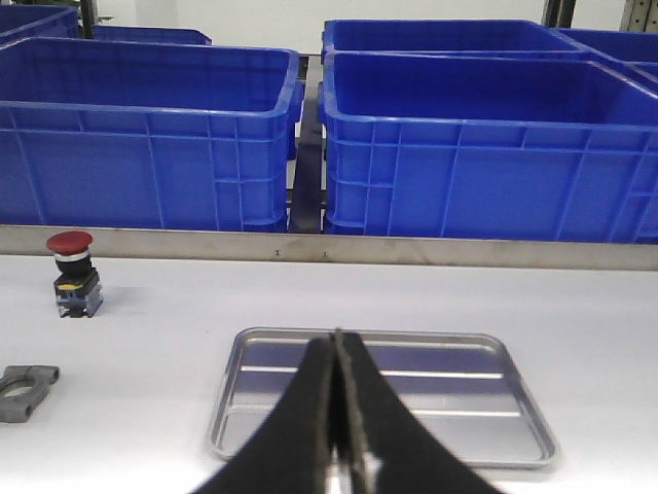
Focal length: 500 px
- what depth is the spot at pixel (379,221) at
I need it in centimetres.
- 60.1cm or so.
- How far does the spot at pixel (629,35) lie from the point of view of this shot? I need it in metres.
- Approximately 1.069m.
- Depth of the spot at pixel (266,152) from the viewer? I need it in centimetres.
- The depth is 55.3cm.
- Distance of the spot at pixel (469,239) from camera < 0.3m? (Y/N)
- N
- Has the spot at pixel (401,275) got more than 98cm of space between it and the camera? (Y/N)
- N
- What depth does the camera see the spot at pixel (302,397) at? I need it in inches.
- 3.4in.
